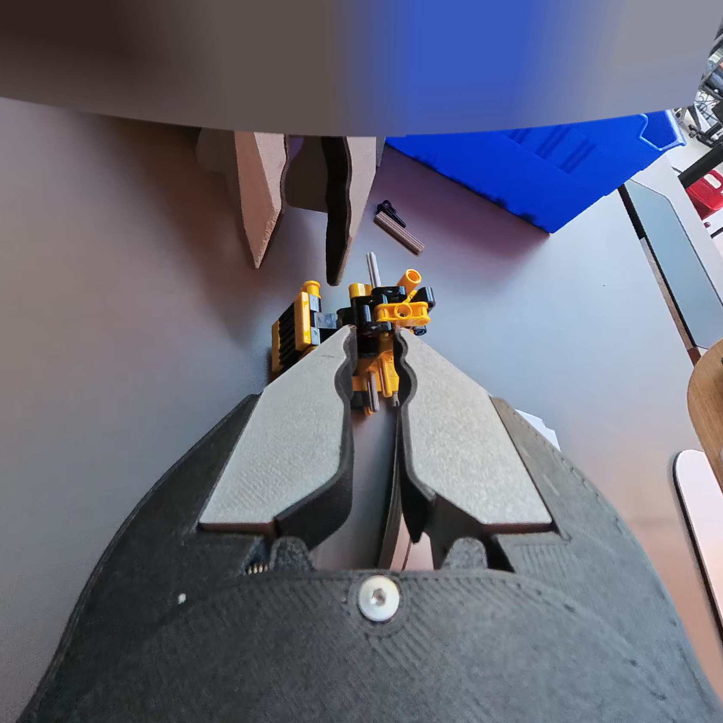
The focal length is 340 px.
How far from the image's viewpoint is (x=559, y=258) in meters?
0.300

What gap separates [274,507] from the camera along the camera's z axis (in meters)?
0.067

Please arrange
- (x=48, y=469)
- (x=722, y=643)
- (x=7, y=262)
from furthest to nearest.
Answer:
(x=722, y=643) → (x=7, y=262) → (x=48, y=469)

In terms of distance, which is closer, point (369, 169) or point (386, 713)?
point (386, 713)

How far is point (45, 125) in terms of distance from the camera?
0.185m

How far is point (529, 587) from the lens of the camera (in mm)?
50

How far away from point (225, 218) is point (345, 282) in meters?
0.076

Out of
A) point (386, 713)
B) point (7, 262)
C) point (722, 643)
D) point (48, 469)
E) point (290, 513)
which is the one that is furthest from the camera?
point (722, 643)

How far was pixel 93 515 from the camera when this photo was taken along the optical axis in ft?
0.415

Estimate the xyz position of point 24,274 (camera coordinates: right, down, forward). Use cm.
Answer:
(-14.2, -3.7, 15.3)

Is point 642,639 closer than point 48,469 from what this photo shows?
Yes

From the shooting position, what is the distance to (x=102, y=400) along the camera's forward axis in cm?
14.2

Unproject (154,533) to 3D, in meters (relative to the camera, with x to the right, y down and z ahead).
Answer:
(-0.037, 0.031, 0.064)

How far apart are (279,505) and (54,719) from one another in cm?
3.6

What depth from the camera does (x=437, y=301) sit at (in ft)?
0.746

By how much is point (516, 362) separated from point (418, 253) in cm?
10.1

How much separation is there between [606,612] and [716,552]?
0.266 metres

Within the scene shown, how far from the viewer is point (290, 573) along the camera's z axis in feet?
0.174

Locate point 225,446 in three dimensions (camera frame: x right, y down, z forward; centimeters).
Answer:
(-3.1, 1.9, 8.1)

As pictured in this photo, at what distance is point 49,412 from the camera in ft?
0.443

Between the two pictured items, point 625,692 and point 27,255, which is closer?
point 625,692

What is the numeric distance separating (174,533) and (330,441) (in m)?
0.034

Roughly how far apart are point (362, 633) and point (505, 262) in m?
0.278
